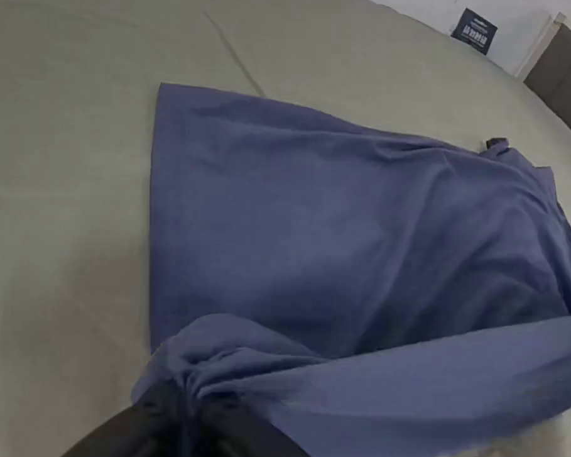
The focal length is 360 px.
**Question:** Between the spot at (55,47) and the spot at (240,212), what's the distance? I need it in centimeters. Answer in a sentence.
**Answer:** The spot at (240,212) lies at a distance from the spot at (55,47) of about 27.1 cm.

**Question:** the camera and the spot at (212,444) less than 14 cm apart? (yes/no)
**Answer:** Yes

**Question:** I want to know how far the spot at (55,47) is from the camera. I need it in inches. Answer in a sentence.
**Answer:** From the viewpoint of this photo, the spot at (55,47) is 11.2 in away.

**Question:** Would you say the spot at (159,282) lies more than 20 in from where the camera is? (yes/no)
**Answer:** No

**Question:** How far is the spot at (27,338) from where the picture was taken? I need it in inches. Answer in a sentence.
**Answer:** The spot at (27,338) appears at a camera distance of 5.9 in.

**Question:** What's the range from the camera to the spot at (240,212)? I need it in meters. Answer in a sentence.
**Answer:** Seen from the camera, the spot at (240,212) lies at a depth of 0.248 m.

